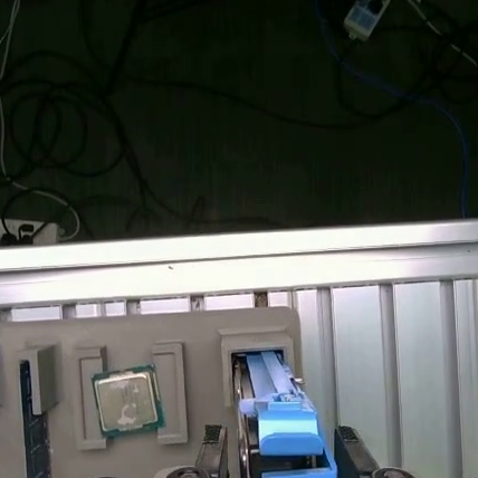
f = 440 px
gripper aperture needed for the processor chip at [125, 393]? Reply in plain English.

It's about 1.4 inches across.

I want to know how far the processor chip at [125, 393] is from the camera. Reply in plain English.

Its depth is about 10.0 inches.

